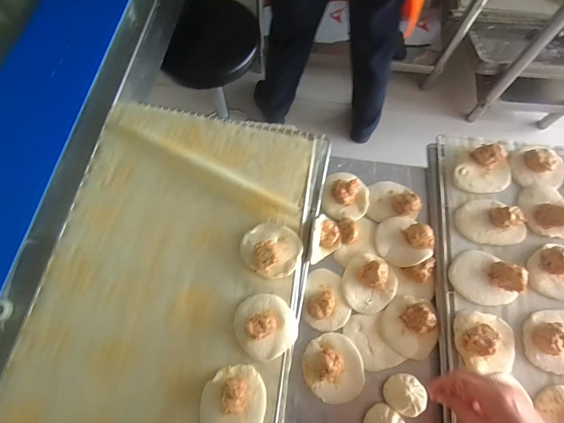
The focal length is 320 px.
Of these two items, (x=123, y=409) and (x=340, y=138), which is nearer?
(x=123, y=409)

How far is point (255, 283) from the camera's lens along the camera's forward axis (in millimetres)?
498

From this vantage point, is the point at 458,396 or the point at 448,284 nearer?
the point at 458,396

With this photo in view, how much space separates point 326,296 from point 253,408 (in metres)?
0.187

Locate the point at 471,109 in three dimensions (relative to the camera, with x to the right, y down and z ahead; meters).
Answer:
(0.888, -0.478, 1.558)

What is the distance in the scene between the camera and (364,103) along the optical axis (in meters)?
1.309

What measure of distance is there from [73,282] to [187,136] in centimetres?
30.6

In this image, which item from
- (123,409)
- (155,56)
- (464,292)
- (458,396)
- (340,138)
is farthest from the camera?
(340,138)

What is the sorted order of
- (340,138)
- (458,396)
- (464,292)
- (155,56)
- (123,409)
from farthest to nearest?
(340,138)
(155,56)
(464,292)
(123,409)
(458,396)

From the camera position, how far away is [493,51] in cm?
169.8

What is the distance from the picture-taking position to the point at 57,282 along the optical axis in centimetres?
48.7

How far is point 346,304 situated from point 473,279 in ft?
0.656

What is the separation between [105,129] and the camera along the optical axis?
573mm

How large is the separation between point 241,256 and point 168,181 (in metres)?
0.186

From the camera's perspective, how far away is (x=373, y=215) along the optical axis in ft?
1.914

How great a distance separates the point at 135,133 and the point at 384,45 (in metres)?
0.877

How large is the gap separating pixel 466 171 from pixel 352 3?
2.201 feet

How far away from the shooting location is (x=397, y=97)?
169.5 centimetres

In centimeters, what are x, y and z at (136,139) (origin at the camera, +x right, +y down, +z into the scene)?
(-26.3, -12.9, 56.8)

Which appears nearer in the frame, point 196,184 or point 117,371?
point 117,371

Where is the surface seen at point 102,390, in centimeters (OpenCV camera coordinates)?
(-26.0, 25.7, 45.3)

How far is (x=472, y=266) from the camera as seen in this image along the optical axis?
1.726 ft

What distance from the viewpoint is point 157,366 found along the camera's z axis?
466 millimetres
